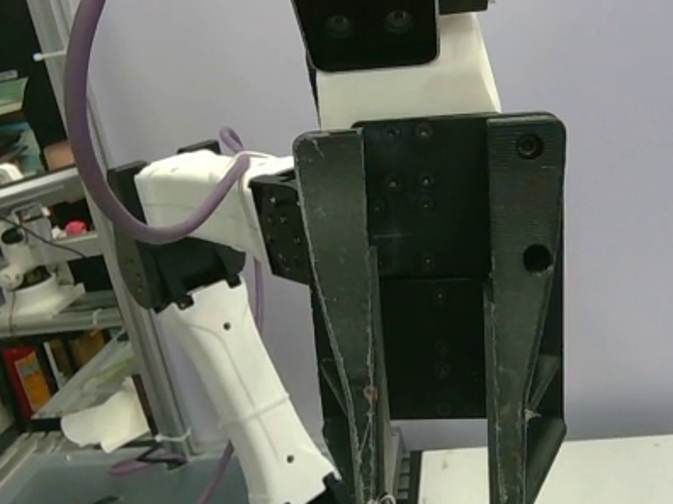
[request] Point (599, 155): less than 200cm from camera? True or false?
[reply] True.
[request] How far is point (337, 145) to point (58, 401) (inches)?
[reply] Straight line: 41.3in.
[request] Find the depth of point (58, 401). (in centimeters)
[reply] Point (58, 401) sits about 110.3cm away.
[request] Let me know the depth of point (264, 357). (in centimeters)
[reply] Estimated at 56.9cm.
